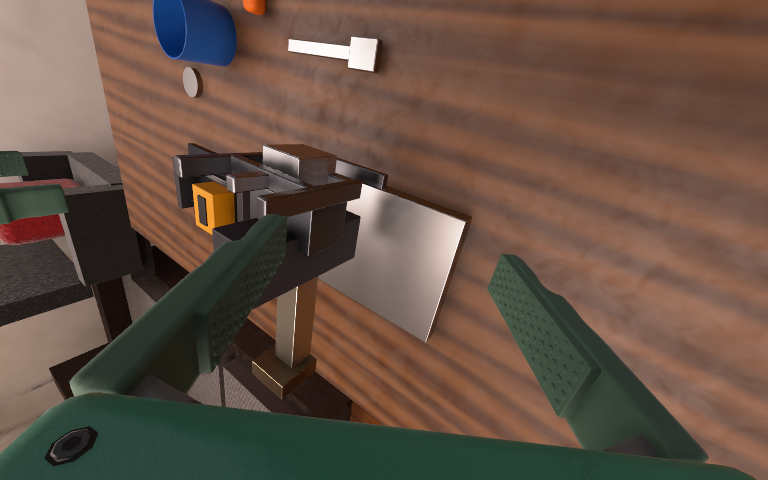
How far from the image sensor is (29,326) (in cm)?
262.7

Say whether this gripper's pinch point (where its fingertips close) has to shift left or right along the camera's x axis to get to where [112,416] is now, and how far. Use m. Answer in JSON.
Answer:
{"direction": "left", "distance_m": 0.040}

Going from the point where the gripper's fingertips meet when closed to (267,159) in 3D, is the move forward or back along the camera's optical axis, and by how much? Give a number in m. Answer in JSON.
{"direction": "forward", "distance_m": 0.129}

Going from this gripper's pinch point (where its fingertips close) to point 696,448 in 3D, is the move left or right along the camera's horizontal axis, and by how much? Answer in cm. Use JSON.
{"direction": "right", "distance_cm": 6.4}

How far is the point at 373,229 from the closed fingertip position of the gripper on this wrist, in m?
0.29

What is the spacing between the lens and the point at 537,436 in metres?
0.41

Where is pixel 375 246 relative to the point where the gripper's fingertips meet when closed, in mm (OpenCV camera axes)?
(-17, 2, 296)

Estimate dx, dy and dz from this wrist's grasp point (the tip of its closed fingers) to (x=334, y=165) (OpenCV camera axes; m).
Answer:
(-0.054, -0.082, 0.147)

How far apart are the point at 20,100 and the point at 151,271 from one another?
1519mm

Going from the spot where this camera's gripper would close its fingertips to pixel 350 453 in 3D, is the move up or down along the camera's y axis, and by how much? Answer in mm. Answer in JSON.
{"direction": "down", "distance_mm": 21}

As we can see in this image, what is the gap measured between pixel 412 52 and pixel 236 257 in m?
0.37

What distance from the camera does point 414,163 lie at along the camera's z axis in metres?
0.40

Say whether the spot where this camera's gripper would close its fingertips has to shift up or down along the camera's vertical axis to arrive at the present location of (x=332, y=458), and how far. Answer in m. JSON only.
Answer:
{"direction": "down", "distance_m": 0.021}

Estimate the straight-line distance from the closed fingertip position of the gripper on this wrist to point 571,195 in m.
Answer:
0.26

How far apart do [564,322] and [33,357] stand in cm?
436.5

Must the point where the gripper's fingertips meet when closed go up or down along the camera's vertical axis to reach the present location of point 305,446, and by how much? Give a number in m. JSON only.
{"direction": "down", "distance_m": 0.020}

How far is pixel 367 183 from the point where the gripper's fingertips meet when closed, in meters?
0.21

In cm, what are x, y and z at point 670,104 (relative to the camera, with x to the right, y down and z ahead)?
(25.0, -11.8, 25.6)

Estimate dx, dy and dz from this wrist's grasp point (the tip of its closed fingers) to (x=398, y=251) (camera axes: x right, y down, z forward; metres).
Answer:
(0.016, 0.009, 0.276)

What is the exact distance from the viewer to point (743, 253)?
0.843 feet
